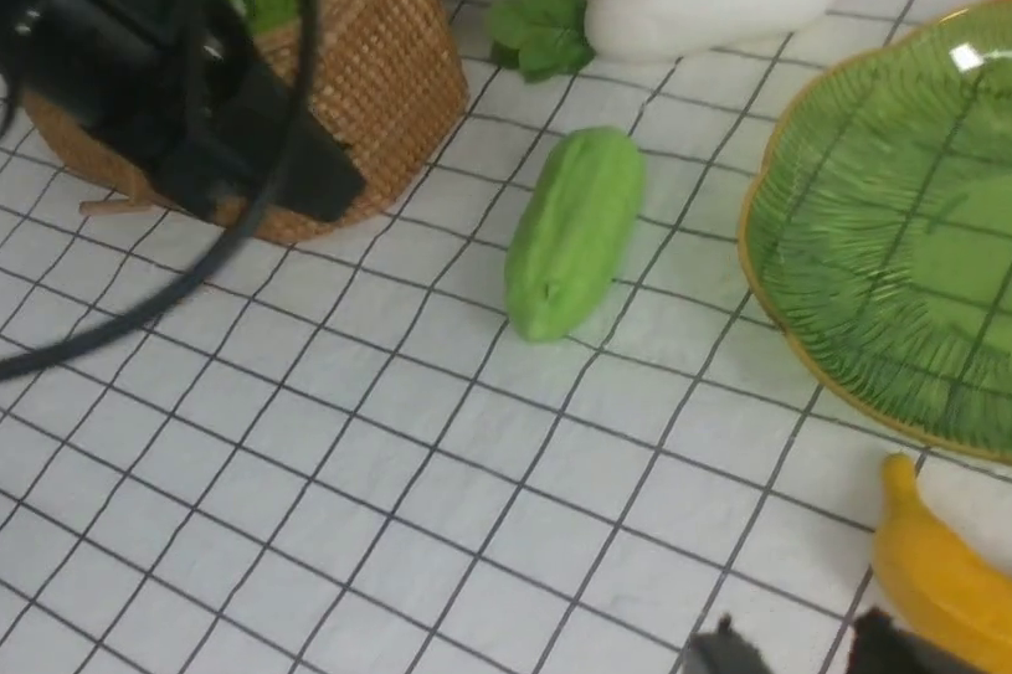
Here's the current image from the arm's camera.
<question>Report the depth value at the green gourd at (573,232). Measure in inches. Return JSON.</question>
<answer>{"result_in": 20.3}</answer>
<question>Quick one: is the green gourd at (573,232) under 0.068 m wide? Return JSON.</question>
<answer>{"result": true}</answer>
